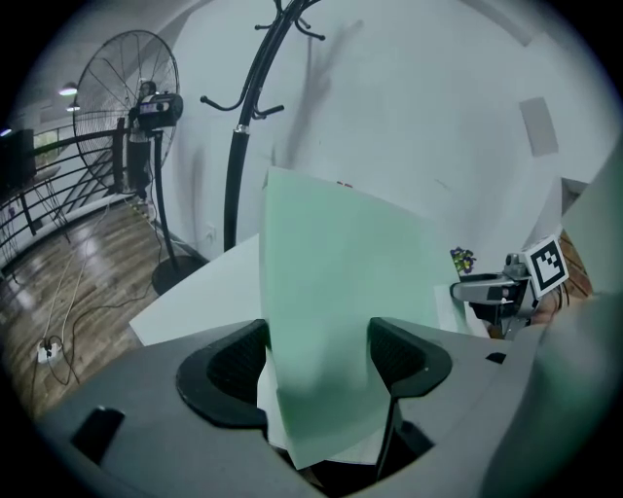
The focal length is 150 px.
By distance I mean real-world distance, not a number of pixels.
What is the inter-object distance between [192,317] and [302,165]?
58.1 centimetres

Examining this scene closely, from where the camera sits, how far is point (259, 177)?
0.605 metres

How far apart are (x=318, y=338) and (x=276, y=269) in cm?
4.4

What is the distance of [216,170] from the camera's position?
64.7 cm

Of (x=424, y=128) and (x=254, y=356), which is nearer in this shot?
(x=254, y=356)

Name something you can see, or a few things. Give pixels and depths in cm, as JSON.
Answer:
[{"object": "folder", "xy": [335, 283], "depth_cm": 8.8}]

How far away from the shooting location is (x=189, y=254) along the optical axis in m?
1.028

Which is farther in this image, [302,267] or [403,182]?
[403,182]

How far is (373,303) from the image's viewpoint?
95 mm

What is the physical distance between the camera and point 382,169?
0.465 metres

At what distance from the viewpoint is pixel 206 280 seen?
193 millimetres

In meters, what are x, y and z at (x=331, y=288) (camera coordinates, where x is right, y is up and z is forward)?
(0.009, -0.024, 0.086)

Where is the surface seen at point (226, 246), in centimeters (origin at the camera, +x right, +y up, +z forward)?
(-34.9, 0.6, 52.4)

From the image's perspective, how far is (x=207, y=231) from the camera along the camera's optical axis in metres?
0.863

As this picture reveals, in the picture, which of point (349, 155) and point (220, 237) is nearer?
point (349, 155)

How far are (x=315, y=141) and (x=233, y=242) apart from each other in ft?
1.630

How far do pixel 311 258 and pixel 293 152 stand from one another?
591 millimetres

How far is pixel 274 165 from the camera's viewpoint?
1.857 ft
